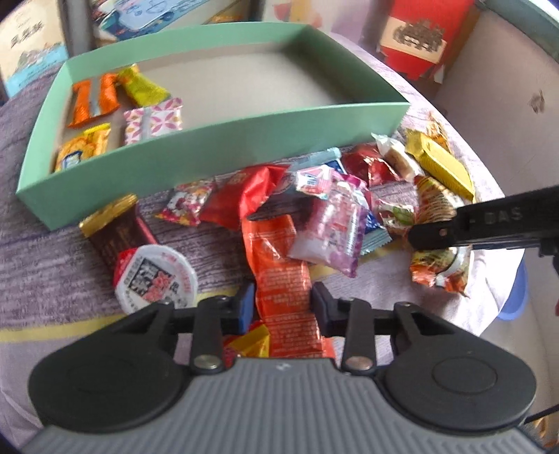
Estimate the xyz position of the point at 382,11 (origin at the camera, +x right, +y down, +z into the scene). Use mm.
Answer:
(339, -713, 600)

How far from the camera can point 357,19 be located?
503mm

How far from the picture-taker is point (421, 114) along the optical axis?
35.1 cm

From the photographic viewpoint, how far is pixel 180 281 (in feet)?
0.447

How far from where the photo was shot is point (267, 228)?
167mm

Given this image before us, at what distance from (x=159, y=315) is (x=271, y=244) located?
8.9cm

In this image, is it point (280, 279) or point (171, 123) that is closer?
point (280, 279)

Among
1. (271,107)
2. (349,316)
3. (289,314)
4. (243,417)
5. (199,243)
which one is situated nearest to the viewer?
(243,417)

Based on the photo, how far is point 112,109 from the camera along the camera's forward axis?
0.216 metres

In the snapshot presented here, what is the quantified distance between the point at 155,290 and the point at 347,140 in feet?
0.727

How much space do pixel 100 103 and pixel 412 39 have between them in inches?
39.72

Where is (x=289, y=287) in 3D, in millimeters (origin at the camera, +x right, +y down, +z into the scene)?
(4, 36, 144)

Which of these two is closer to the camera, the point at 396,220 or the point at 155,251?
the point at 155,251

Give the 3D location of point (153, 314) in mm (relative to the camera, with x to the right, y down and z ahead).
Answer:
(-47, 34, 83)

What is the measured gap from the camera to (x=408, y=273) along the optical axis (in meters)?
0.195

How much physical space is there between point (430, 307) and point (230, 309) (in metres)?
0.171

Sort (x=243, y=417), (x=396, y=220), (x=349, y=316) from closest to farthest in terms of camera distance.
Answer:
(x=243, y=417) < (x=349, y=316) < (x=396, y=220)

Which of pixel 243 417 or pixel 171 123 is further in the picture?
pixel 171 123

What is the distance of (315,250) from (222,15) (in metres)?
0.491

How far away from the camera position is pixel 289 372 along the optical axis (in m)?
0.057

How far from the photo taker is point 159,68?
28.2 centimetres

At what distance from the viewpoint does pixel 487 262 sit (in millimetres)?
220

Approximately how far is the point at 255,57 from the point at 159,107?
0.188 metres
